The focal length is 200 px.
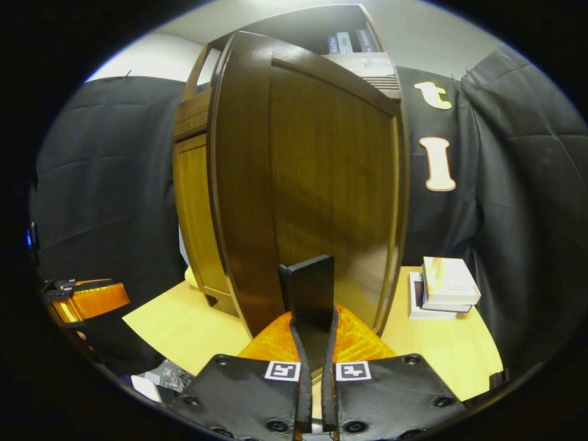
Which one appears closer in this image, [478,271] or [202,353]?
[202,353]

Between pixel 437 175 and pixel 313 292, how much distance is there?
0.87m

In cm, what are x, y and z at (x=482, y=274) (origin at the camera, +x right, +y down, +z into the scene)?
(87.8, 28.8, 56.4)

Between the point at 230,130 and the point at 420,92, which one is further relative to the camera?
the point at 420,92

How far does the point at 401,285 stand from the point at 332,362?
62.9cm

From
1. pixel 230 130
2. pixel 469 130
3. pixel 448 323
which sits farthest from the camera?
pixel 469 130

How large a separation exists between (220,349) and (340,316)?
465mm

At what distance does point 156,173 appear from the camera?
0.86 meters

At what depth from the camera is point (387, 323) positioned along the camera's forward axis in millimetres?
391

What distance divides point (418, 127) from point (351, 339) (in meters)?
0.97

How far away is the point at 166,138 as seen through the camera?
845 millimetres

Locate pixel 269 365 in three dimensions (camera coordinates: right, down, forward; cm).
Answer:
(-1.2, 6.6, 5.8)

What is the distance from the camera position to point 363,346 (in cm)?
7.4

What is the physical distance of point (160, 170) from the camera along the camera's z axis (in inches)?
34.25

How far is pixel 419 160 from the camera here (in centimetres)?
68.7

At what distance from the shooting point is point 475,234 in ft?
2.04

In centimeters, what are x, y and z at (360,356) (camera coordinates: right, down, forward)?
(2.9, 7.2, 6.7)

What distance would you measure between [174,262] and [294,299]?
45.67 inches

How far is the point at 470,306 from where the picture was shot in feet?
0.94

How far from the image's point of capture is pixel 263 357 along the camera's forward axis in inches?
2.74

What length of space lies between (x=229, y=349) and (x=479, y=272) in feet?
3.51

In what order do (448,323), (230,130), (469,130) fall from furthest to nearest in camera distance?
(469,130)
(448,323)
(230,130)
